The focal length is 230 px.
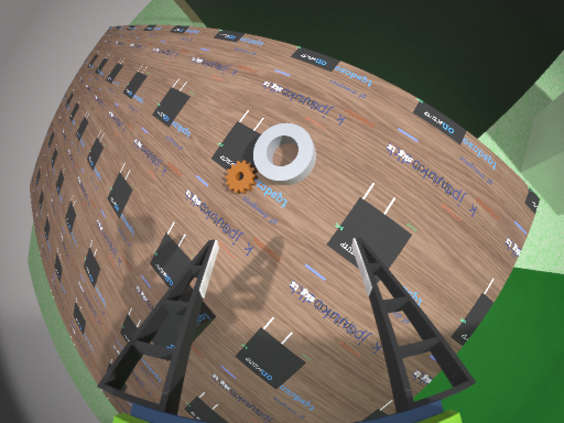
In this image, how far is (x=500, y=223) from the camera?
15.9cm

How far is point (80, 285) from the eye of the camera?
1.099 feet

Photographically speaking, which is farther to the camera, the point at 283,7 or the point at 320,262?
the point at 283,7

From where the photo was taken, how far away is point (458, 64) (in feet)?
1.150

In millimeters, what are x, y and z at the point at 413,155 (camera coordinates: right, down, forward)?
(128, -54, 195)

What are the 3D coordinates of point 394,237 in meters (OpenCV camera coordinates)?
(0.103, 0.024, 0.193)

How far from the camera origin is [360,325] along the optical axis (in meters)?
0.191

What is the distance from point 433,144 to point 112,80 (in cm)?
64.7

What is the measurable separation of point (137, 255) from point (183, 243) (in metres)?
0.096

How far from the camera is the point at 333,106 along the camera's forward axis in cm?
22.4

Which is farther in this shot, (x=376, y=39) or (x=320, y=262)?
(x=376, y=39)

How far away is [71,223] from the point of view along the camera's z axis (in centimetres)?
36.8

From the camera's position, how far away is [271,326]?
0.709 ft

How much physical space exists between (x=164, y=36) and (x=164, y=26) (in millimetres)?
54

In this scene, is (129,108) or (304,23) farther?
(304,23)

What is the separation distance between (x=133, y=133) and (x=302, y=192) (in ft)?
1.009

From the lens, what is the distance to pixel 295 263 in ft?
0.712
